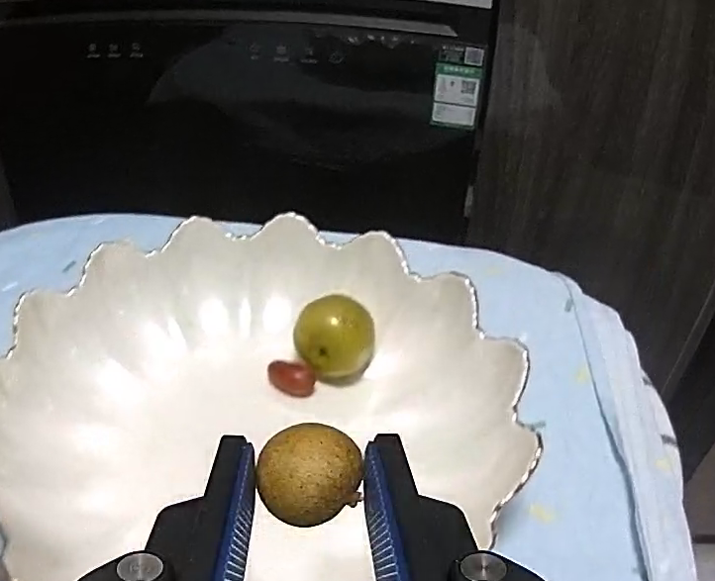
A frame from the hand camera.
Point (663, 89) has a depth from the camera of 52 centimetres.
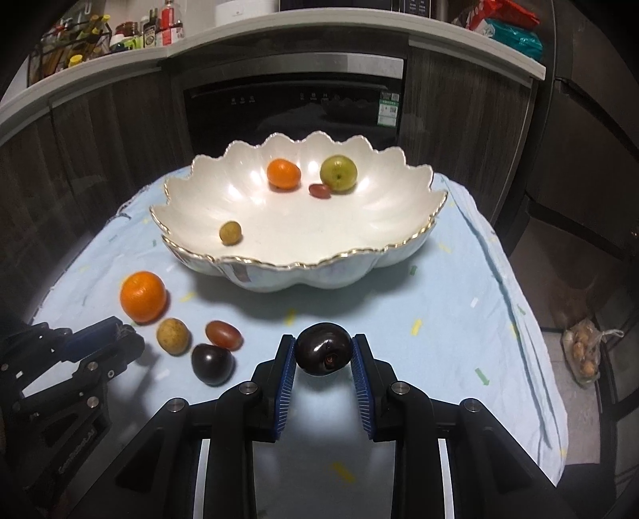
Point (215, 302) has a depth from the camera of 19 centimetres.
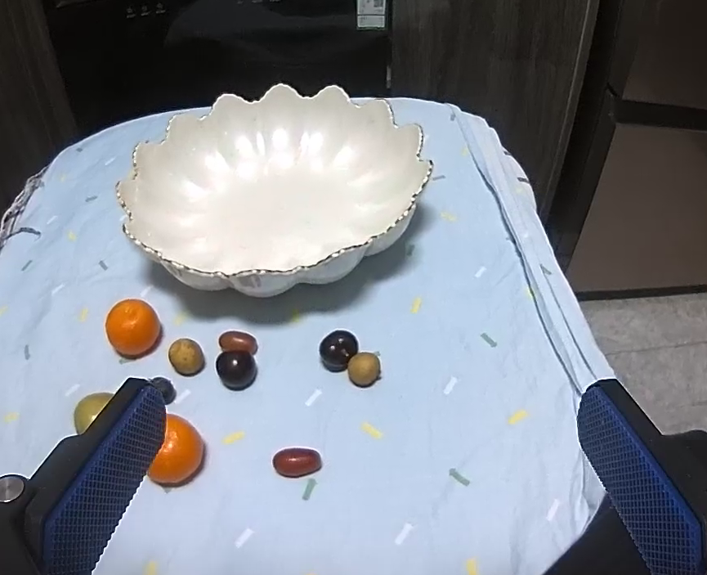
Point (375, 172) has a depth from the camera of 49 centimetres.
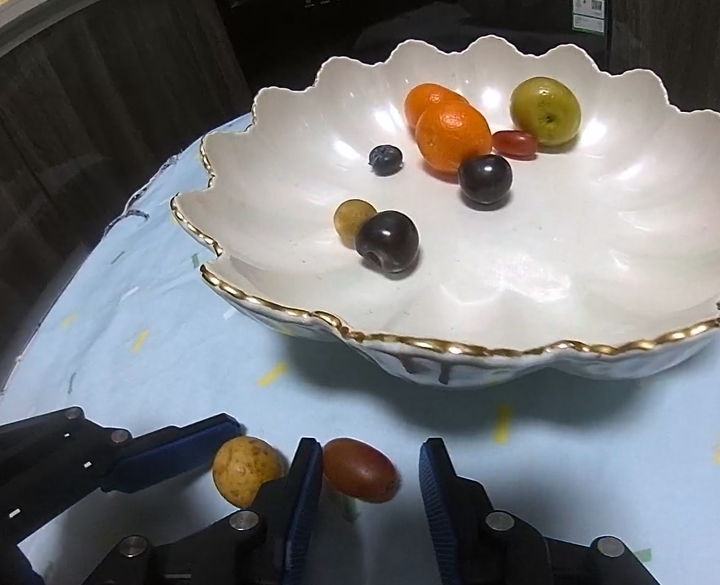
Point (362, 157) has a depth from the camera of 25 centimetres.
